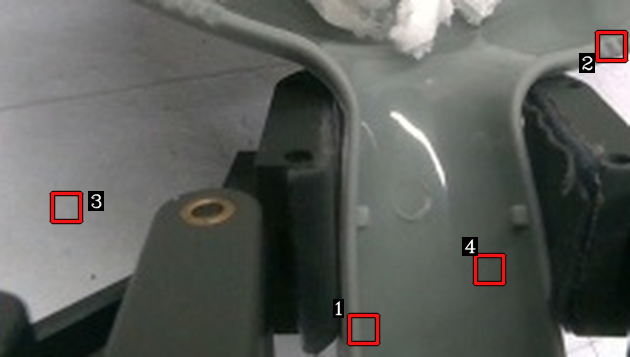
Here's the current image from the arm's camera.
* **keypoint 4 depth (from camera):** 83 mm
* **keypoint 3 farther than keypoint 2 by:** 37 mm
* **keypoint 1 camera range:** 80 mm
